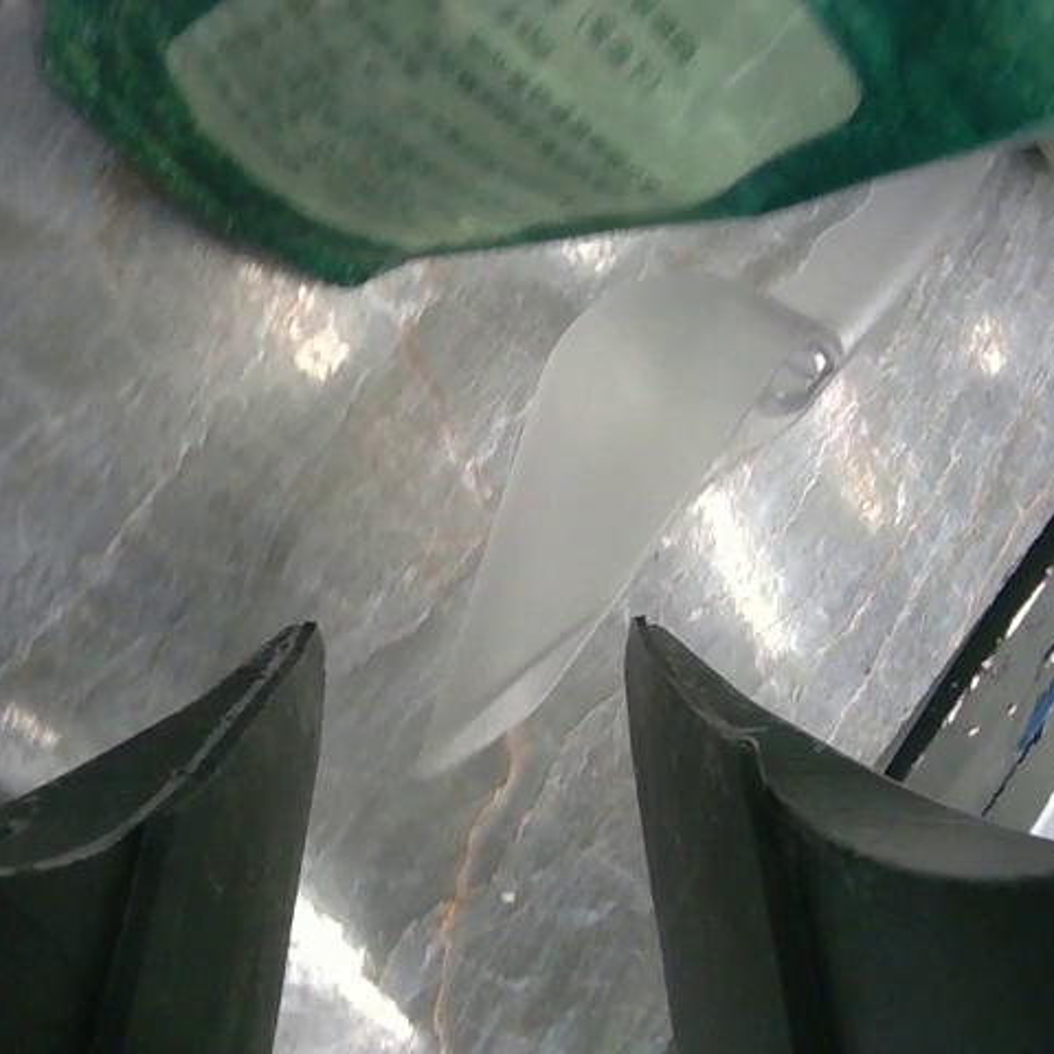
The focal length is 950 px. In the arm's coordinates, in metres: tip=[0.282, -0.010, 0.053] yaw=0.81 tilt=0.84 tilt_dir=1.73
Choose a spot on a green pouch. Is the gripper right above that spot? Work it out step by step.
Green pouch: at (372, 132)
Where the gripper would land: (340, 575)
Gap right in the image ≈ -0.025 m (measured in the arm's xy plane; from this camera angle, the point appears right of the landing spot)
Gap up in the image ≈ 0.071 m
Image right, in the arm's axes = (cos(yaw), sin(yaw)) = (cos(0.81), sin(0.81)) = (0.689, 0.724)
Image up, in the arm's axes = (-sin(yaw), cos(yaw)) = (-0.724, 0.689)
Move = gap right * image right + gap up * image up = -0.025 * (0.689, 0.724) + 0.071 * (-0.724, 0.689) = (-0.069, 0.031) m
New position = tip + move = (0.282, -0.010) + (-0.069, 0.031) = (0.213, 0.021) m
Distance to move = sqrt((-0.069)^2 + 0.031^2) = 0.076 m
Lined up (within 0.02 m)? 0.076 >= 0.02, so no
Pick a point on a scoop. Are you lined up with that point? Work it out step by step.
Scoop: at (694, 341)
Where the gripper would land: (340, 575)
Gap right in the image ≈ 0.098 m
Gap up in the image ≈ 0.042 m
Image right, in the arm's axes = (cos(yaw), sin(yaw)) = (cos(0.81), sin(0.81)) = (0.689, 0.724)
Image up, in the arm's axes = (-sin(yaw), cos(yaw)) = (-0.724, 0.689)
Move = gap right * image right + gap up * image up = 0.098 * (0.689, 0.724) + 0.042 * (-0.724, 0.689) = (0.037, 0.100) m
New position = tip + move = (0.282, -0.010) + (0.037, 0.100) = (0.319, 0.090) m
Distance to move = sqrt(0.037^2 + 0.100^2) = 0.107 m
Lined up (within 0.02 m)? 0.107 >= 0.02, so no
